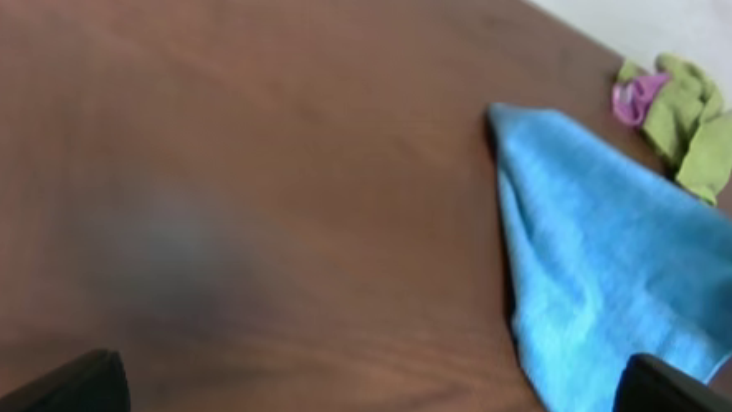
### please estimate depth for the spot at x=301, y=131
Use centimeters. Round it. Return JSON.
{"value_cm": 37}

### Under 80 centimeters from the camera, the spot at x=291, y=151? Return JSON.
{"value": true}

### Please tell me the depth of the spot at x=30, y=186 as seen from the camera. Use centimeters. Round it. Return JSON.
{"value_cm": 26}

